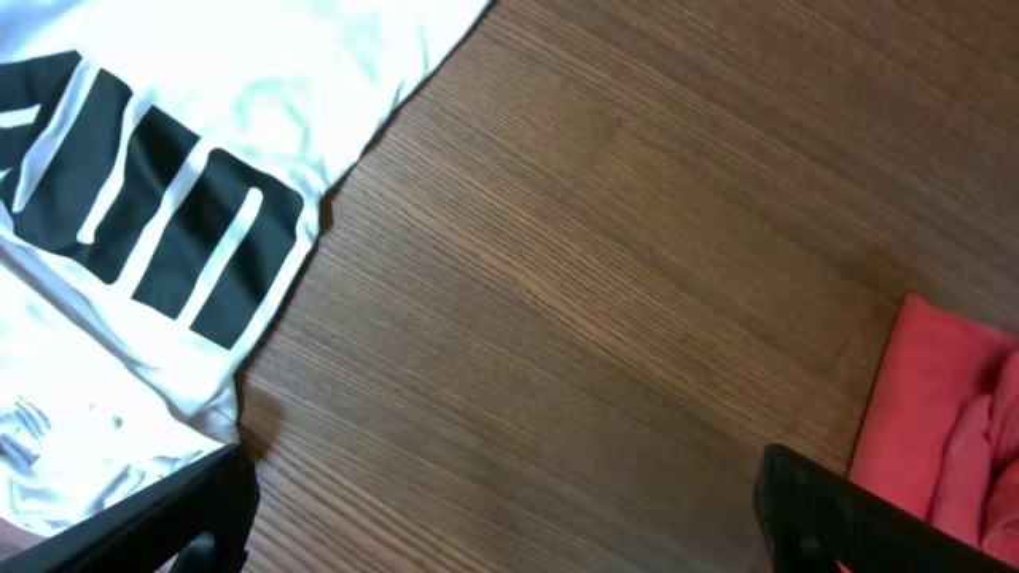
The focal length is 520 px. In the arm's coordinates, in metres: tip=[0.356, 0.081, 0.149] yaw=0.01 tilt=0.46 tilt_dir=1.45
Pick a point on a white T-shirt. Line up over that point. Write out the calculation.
White T-shirt: pixel (196, 109)
Where the gripper would land: (487, 356)
Error right in the image ~ -0.130 m
Error up in the image ~ 0.111 m
Image right, in the arm's axes = (cos(yaw), sin(yaw)) = (cos(0.01), sin(0.01)) = (1.000, 0.010)
Image up, in the arm's axes = (-sin(yaw), cos(yaw)) = (-0.010, 1.000)
Move = error right * image right + error up * image up = -0.130 * (1.000, 0.010) + 0.111 * (-0.010, 1.000) = (-0.131, 0.110) m
New position = tip + move = (0.356, 0.081) + (-0.131, 0.110) = (0.225, 0.191) m
Distance to move = sqrt((-0.131)**2 + 0.110**2) = 0.171 m
Lined up before the move (within 0.02 m)? 0.171 >= 0.02, so no
